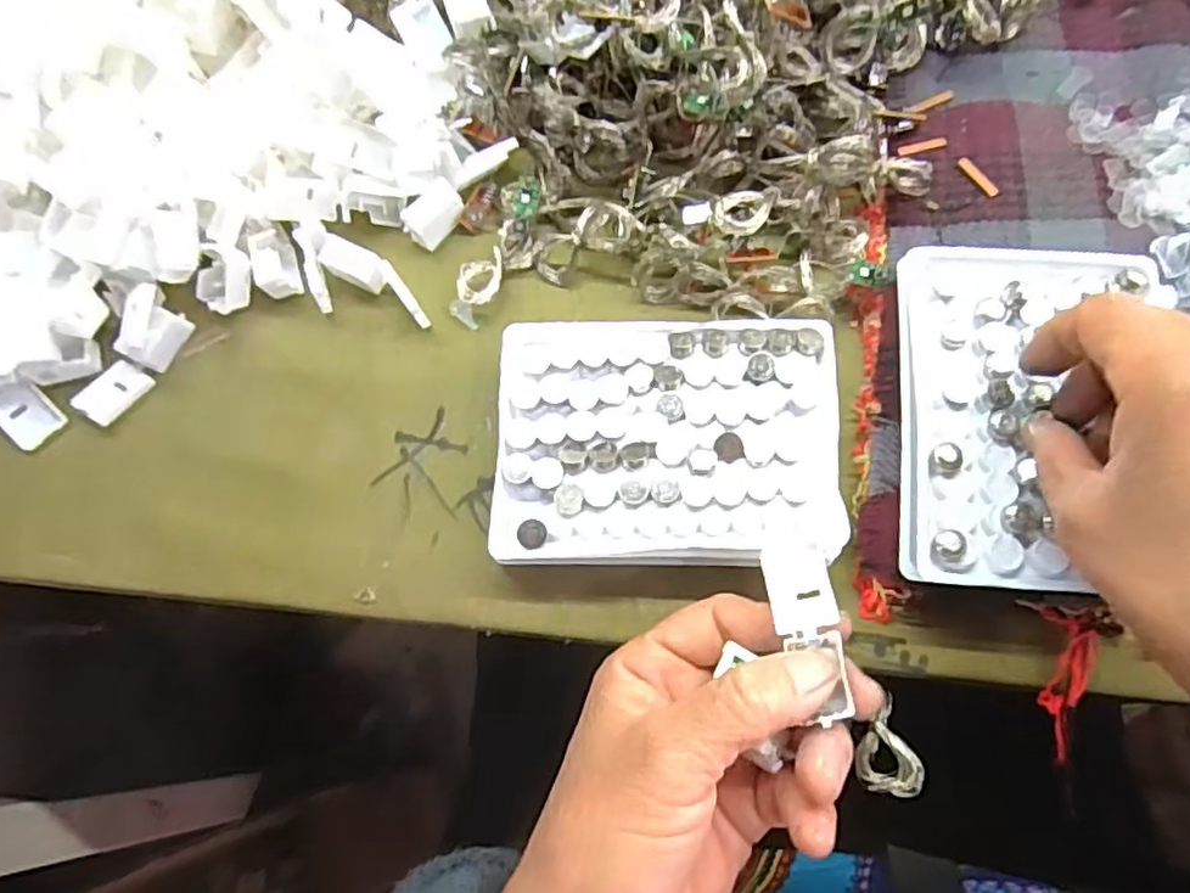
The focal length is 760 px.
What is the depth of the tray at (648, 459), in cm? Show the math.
Endpoints: (497, 443), (840, 443)
True size: about 13.3 cm
Apparent size = 840 - 497 = 343 px
Distance from the camera = focal length * true size / apparent size = 760 * 13.3 / 343 = 29.5 cm
